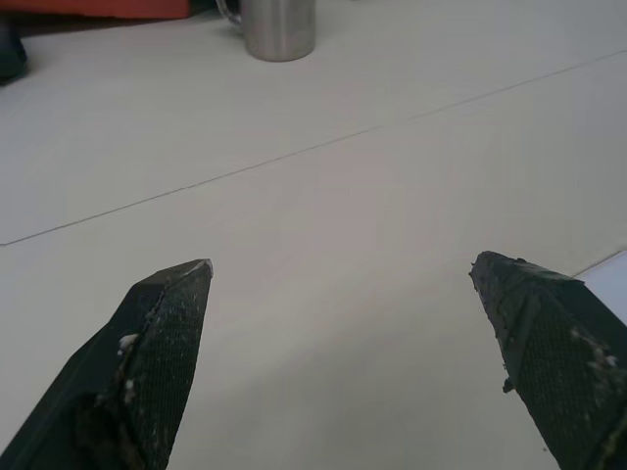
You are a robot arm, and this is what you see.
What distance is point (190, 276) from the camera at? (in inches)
3.4 inches.
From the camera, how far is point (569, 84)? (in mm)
344 millimetres.
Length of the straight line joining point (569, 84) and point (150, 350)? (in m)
0.410 metres.
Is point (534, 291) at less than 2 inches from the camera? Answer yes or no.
No.
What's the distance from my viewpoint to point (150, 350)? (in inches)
2.6 inches.
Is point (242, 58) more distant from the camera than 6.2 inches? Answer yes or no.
Yes.
